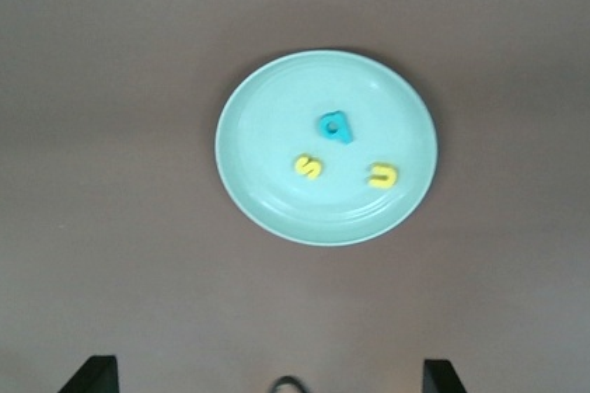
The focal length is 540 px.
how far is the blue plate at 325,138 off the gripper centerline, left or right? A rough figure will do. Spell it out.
Right: twenty-seven millimetres

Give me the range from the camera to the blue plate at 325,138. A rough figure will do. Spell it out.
Four hundred ninety-seven millimetres

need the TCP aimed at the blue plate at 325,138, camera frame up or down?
Up

